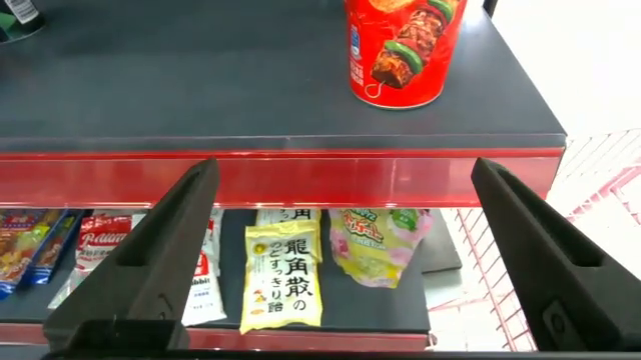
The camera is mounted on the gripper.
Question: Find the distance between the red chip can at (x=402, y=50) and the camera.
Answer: about 18.3 centimetres

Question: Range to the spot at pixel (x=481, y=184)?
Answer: about 11.5 centimetres

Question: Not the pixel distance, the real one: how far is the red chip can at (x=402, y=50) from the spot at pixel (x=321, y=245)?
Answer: about 44.9 centimetres

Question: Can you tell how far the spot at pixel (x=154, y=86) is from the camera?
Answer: about 25.2 centimetres

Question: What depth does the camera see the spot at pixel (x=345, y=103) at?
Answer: about 22.1 centimetres

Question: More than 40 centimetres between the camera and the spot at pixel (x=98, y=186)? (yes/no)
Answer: no

